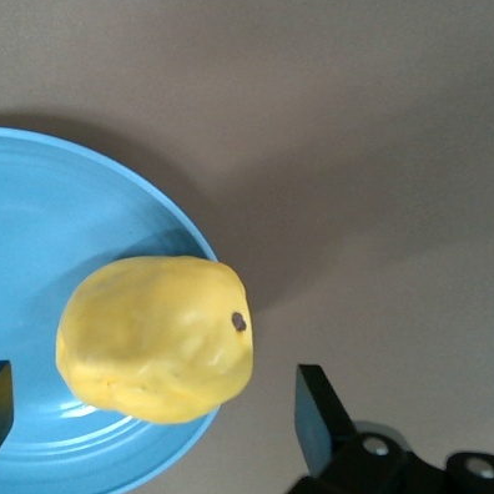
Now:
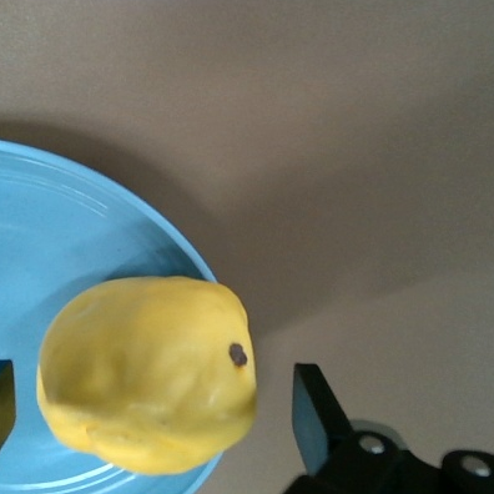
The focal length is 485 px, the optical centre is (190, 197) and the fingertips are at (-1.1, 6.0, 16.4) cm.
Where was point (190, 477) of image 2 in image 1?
[193, 427]
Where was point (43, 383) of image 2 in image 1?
[65, 346]
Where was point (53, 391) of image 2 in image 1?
[76, 351]
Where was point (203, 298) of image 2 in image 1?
[209, 274]
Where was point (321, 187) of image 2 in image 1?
[314, 174]
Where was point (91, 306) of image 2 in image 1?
[109, 280]
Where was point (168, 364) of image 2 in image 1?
[180, 328]
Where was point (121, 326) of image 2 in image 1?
[138, 297]
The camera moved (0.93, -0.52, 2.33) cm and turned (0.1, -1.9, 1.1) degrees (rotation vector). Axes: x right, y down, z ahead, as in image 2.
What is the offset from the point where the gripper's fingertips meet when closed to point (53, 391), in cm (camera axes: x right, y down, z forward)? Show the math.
Match in image 1: (76, 351)
Lens distortion: small
Corrected for the turn = (76, 351) rotated by (-0.1, 1.9, -1.1) degrees = (96, 353)
Disparity in x = 96 - 53 = 43 px
Pixels from centre = 96 - 190 = -94 px
Depth = (focal length * move right - pixels from centre * move ahead) / disparity = (485 * 0.93 - (-94) * 2.33) / 43 = (451.05 - (-219.02)) / 43 = 670.07 / 43 = 15.6 cm
Right of the camera = (x - centre x) * depth / focal length = (53 - 190) * 15.6 / 485 = -4.4 cm
Down from the camera = (y - centre y) * depth / focal length = (391 - 197) * 15.6 / 485 = 6.2 cm
Offset = (right, down, depth) - fingertips = (-4.4, 6.2, 15.6) - (-1.1, 6.0, 16.4) = (-3.3, 0.2, -0.8) cm
Between the fingers? maybe
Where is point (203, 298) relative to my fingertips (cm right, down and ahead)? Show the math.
Match in image 1: (209, 274)
Lens distortion: small
Corrected for the turn = (209, 274) rotated by (-0.1, 1.9, -1.1) degrees = (227, 274)
Disparity in x = 227 - 203 = 24 px
Pixels from centre = 227 - 190 = 37 px
Depth = (focal length * move right - pixels from centre * move ahead) / disparity = (485 * 0.93 - 37 * 2.33) / 24 = (451.05 - 86.21) / 24 = 364.84 / 24 = 15.2 cm
Right of the camera = (x - centre x) * depth / focal length = (203 - 190) * 15.2 / 485 = 0.4 cm
Down from the camera = (y - centre y) * depth / focal length = (298 - 197) * 15.2 / 485 = 3.2 cm
Offset = (right, down, depth) - fingertips = (0.4, 3.2, 15.2) - (-1.1, 6.0, 16.4) = (1.5, -2.8, -1.2) cm
Between the fingers? no
